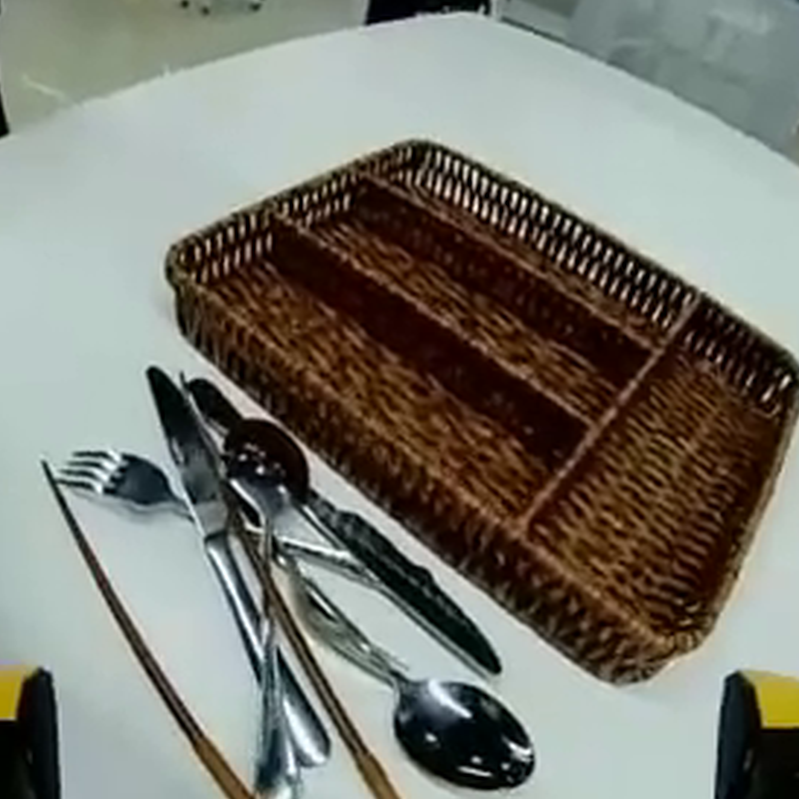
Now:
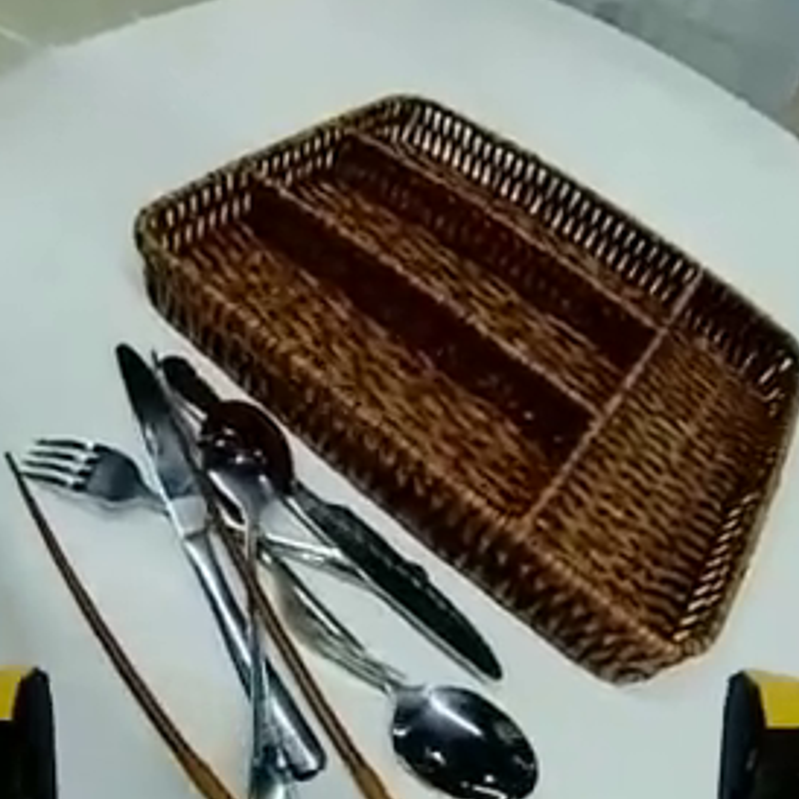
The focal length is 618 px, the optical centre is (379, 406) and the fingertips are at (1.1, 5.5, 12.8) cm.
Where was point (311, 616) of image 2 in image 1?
[322, 613]
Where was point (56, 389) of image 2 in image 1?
[89, 404]
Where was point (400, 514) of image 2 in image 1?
[408, 520]
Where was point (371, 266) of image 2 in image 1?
[383, 297]
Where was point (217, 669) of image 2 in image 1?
[232, 661]
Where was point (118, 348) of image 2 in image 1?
[148, 370]
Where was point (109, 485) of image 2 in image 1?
[138, 490]
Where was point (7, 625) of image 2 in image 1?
[37, 619]
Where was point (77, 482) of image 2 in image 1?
[108, 487]
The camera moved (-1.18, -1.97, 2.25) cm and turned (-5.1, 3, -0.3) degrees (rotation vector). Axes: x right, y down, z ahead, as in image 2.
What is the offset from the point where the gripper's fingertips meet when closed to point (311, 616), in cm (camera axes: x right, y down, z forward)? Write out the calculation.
Match in image 1: (322, 613)
Lens distortion: small
Without the rotation = (322, 613) rotated by (5.1, -3, 0.3) degrees = (290, 554)
Parallax in y = 554 - 616 = -62 px
Pixels from centre = 554 - 406 = 148 px
Depth = (focal length * move down - pixels from centre * move ahead) / parallax = (618 * (-1.97) - 148 * 2.25) / (-62) = (-1217.46 - 333) / (-62) = -1550.46 / (-62) = 25.0 cm
Right of the camera: about -2.9 cm
Down from the camera: about 8.9 cm
Offset = (right, down, depth) - fingertips = (-2.9, 8.9, 25.0) - (1.1, 5.5, 12.8) = (-4.0, 3.4, 12.2) cm
Between the fingers? no
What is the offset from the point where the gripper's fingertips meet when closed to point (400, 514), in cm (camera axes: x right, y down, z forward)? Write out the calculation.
Match in image 1: (408, 520)
Lens distortion: small
Without the rotation = (408, 520) rotated by (5.1, -3, 0.3) degrees = (375, 464)
Parallax in y = 464 - 514 = -50 px
Pixels from centre = 464 - 406 = 58 px
Depth = (focal length * move down - pixels from centre * move ahead) / parallax = (618 * (-1.97) - 58 * 2.25) / (-50) = (-1217.46 - 130.5) / (-50) = -1347.96 / (-50) = 27.0 cm
Right of the camera = (x - centre x) * depth / focal length = (400 - 379) * 27.0 / 618 = 0.9 cm
Down from the camera = (y - centre y) * depth / focal length = (514 - 406) * 27.0 / 618 = 4.7 cm
Offset = (right, down, depth) - fingertips = (0.9, 4.7, 27.0) - (1.1, 5.5, 12.8) = (-0.2, -0.8, 14.2) cm
Between the fingers? no
